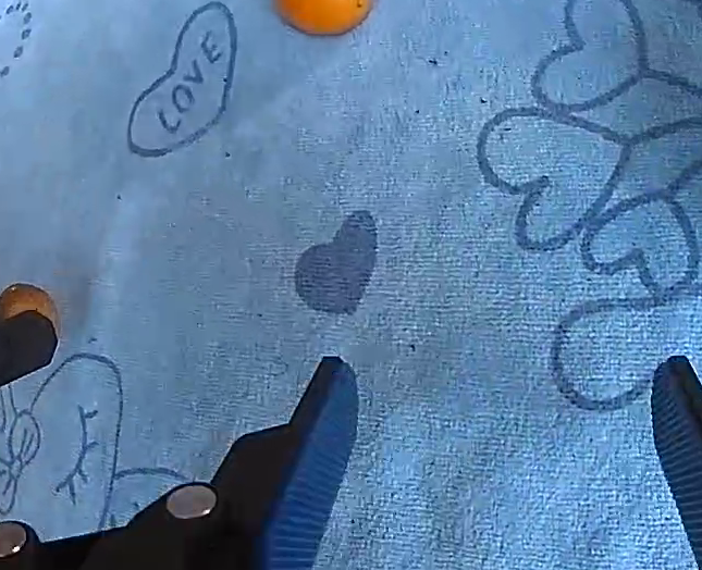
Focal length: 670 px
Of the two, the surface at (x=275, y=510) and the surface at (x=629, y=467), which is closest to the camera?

The surface at (x=275, y=510)

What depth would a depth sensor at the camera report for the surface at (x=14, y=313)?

21.5 cm

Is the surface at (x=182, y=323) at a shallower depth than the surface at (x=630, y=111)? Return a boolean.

False

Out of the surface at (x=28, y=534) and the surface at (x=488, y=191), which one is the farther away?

The surface at (x=488, y=191)

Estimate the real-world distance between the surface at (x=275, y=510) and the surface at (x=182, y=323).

18.5 cm

